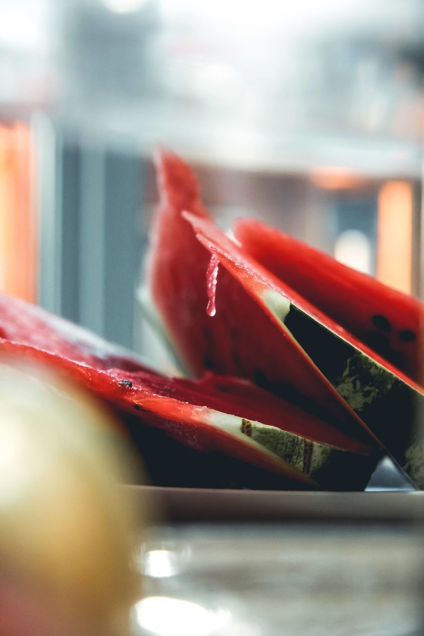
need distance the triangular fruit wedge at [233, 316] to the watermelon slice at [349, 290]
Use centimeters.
Approximately 5.5 cm
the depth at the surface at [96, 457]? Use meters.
Approximately 0.364 m
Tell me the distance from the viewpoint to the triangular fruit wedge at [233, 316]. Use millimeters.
Approximately 435 mm
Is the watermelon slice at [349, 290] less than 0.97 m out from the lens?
Yep
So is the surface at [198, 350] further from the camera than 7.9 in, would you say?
Yep
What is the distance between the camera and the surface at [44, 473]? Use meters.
Approximately 0.356 m
